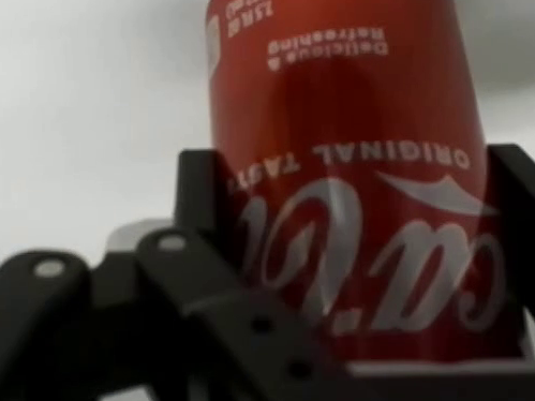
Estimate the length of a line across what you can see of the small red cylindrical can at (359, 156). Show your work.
Actual size ≈ 5.0 cm
Opposite edges: (226, 185), (482, 130)
Size in pixels = sqrt((482 - 226)^2 + (185 - 130)^2) = 262 px
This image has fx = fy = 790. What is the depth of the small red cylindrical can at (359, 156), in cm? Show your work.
Depth = focal length * actual size / size in pixels = 790 * 5.0 / 262 = 15.1 cm
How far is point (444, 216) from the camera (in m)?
0.13
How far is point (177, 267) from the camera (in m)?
0.12
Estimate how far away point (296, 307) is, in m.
0.13
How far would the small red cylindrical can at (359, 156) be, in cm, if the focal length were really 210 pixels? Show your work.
Depth = focal length * actual size / size in pixels = 210 * 5.0 / 262 = 4.0 cm
